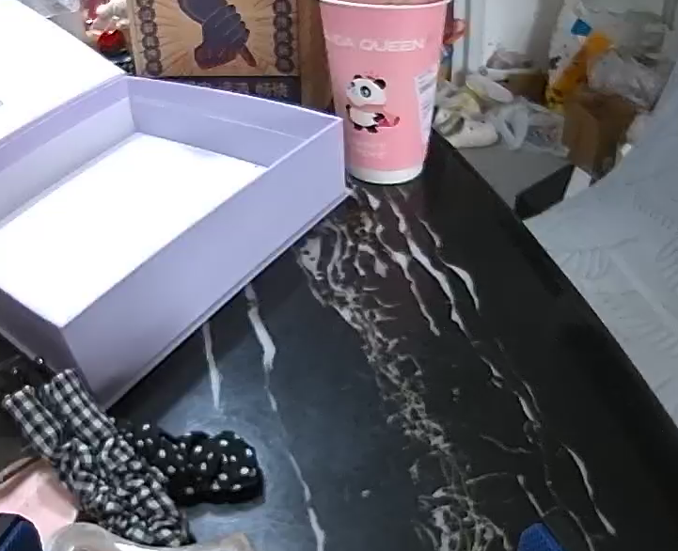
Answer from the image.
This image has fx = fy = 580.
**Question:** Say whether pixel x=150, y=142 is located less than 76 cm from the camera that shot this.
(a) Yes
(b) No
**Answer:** a

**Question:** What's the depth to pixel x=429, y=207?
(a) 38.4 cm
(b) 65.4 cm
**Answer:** a

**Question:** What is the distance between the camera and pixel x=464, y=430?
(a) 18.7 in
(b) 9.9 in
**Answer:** b

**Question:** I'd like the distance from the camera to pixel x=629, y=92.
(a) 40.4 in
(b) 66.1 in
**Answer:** b

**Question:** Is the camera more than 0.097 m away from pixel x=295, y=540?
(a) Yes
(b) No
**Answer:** a

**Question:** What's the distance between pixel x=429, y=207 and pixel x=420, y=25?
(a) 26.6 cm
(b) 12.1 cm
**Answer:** b

